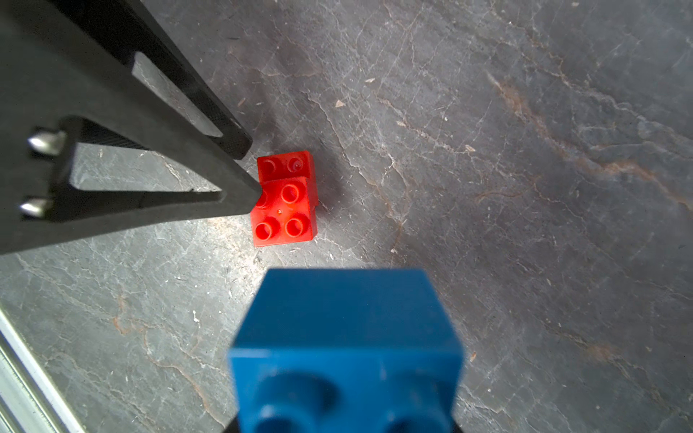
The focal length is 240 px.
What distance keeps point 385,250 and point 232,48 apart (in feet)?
0.533

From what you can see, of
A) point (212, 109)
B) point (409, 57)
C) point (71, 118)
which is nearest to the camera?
point (71, 118)

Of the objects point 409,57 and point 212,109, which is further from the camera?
point 409,57

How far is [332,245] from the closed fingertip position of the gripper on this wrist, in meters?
0.075

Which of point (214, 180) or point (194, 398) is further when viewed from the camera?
point (194, 398)

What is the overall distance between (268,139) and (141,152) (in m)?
0.089

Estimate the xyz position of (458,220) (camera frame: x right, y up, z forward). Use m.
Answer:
(0.078, -0.006, 0.161)

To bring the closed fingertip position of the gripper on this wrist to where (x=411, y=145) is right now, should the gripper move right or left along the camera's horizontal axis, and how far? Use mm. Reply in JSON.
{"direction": "right", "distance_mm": 46}

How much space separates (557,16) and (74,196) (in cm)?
26.3

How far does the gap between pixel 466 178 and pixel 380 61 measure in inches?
3.58

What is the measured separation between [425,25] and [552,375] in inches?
9.14

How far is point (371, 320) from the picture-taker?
0.181 ft

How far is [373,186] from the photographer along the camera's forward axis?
0.532ft

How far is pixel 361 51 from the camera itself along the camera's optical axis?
0.159 m

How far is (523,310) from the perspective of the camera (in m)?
0.161

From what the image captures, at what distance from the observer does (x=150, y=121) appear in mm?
74

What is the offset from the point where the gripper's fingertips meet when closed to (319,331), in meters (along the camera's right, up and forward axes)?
(-0.005, 0.026, -0.042)

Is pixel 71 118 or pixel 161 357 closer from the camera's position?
pixel 71 118

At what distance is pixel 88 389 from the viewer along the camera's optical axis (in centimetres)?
17.6

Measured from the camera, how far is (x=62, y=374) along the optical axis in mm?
177

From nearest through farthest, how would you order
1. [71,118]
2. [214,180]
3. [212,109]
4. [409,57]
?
[71,118] < [214,180] < [212,109] < [409,57]

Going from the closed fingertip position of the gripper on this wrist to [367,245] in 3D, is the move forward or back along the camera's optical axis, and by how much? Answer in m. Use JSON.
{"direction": "forward", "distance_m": 0.069}

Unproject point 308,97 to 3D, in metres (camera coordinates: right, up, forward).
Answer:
(-0.021, 0.070, 0.162)

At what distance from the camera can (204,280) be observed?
16.9 cm

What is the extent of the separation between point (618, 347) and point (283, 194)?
23.4 cm

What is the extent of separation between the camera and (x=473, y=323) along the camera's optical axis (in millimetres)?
163

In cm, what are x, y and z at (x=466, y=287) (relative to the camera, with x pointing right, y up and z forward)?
(8.4, -4.8, 16.2)
